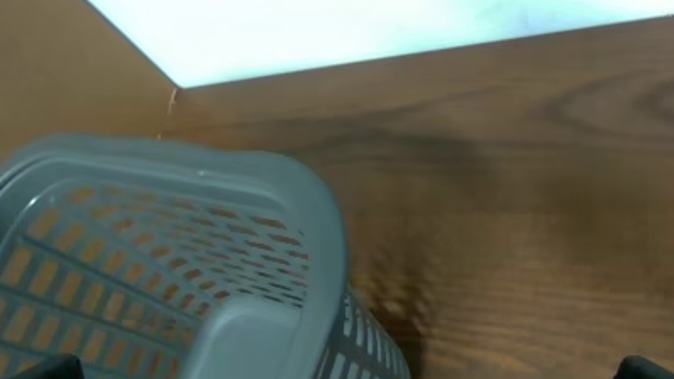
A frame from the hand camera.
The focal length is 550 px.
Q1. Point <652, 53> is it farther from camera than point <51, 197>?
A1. yes

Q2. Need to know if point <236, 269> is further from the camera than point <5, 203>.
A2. yes

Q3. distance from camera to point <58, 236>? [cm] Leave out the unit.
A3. 41.9

